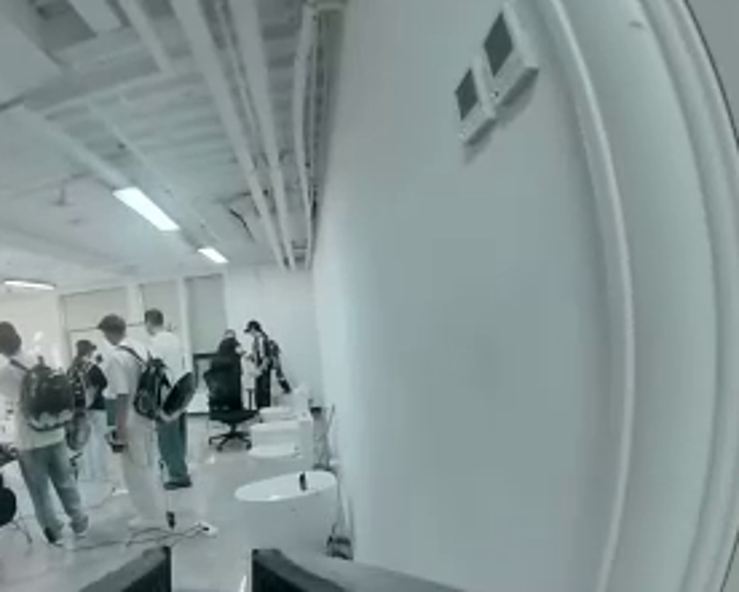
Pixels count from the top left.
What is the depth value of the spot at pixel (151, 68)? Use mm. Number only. 1360
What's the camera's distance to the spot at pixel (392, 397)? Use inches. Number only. 53.3
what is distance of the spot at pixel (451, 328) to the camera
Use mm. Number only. 775
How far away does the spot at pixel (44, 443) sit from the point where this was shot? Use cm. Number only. 192.4
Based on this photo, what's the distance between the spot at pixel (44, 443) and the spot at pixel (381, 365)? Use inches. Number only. 88.9
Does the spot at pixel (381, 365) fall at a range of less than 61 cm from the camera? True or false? False
